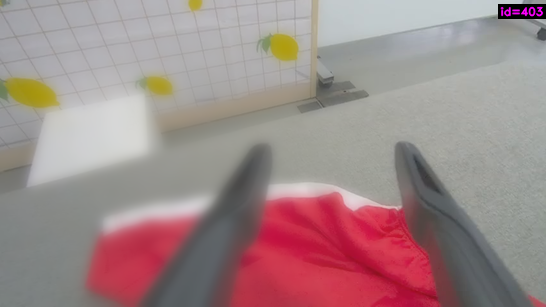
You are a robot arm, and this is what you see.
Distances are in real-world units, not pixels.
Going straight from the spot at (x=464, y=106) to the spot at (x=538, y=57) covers 117 cm.
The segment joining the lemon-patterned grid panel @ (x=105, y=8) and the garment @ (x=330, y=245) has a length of 69 cm.
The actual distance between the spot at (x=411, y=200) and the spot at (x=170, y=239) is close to 24 cm.
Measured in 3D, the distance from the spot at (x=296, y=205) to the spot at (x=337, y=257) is 6 cm.
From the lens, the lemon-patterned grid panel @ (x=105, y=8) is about 68 cm away.
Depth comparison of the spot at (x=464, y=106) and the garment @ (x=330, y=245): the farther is the spot at (x=464, y=106).
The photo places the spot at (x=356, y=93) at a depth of 102 cm.
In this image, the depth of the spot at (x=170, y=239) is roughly 28 cm.
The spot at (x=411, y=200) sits 8 cm from the camera.
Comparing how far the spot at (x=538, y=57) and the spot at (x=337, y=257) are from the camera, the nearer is the spot at (x=337, y=257).
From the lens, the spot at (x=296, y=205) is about 30 cm away.
